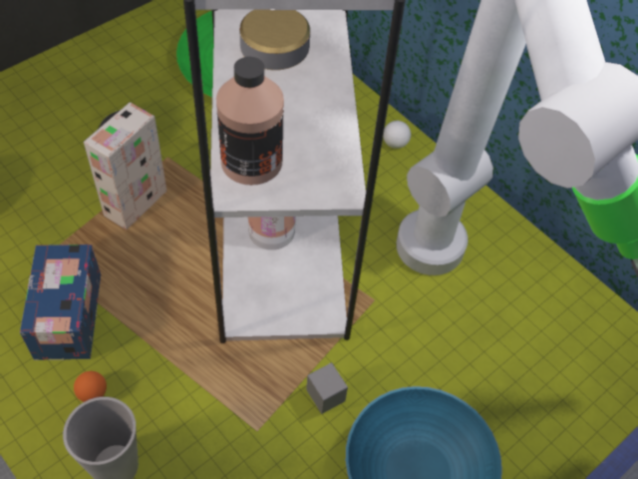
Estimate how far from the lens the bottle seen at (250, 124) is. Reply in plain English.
It's about 31.8 inches away.
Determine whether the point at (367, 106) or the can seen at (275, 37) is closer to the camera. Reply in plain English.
the can seen at (275, 37)
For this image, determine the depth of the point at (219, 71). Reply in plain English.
38.7 inches, roughly.
